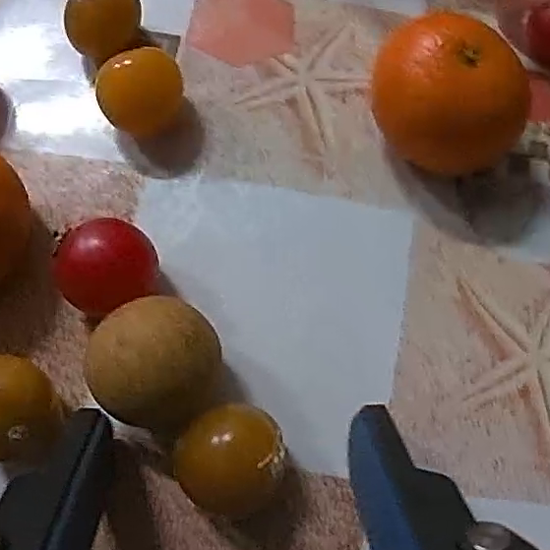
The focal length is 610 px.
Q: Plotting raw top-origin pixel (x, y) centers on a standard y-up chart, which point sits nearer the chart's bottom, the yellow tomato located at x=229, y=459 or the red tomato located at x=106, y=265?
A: the red tomato
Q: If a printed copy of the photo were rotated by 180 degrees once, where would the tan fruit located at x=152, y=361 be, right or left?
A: right
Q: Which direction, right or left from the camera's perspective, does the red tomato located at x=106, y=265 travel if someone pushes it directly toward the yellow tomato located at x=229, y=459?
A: right
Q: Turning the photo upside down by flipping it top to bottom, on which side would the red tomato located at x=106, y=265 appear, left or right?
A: left
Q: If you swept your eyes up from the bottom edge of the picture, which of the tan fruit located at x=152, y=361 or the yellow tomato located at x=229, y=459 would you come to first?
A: the yellow tomato
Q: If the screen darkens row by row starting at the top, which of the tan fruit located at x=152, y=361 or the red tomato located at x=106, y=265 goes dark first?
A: the red tomato
